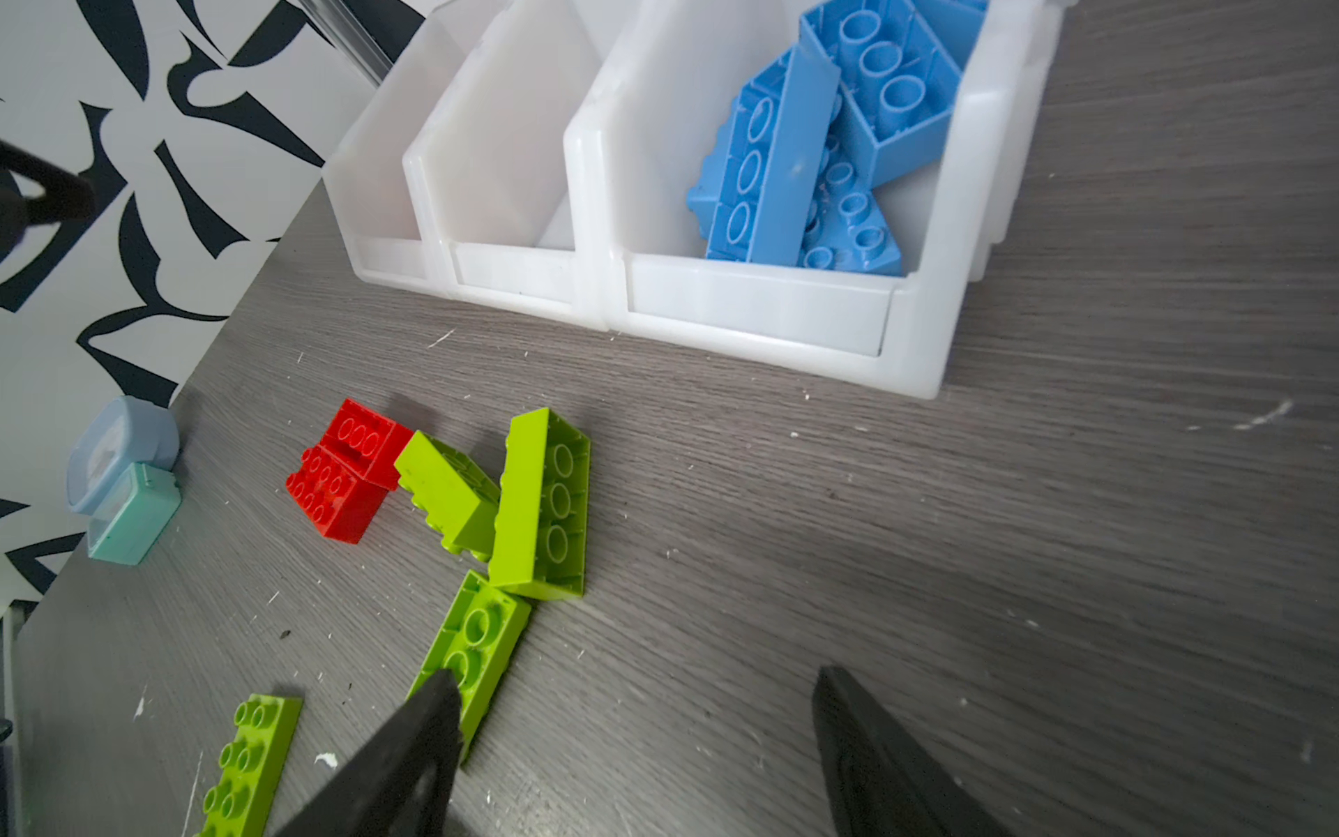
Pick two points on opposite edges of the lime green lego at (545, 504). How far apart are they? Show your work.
Physical span ≈ 3.6 cm
Endpoints: (501, 502), (587, 506)
Apparent span = √((587 - 501)² + (506 - 502)²) = 86 px
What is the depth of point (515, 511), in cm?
17.3
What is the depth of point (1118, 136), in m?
0.156
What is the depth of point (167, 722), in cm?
28.1
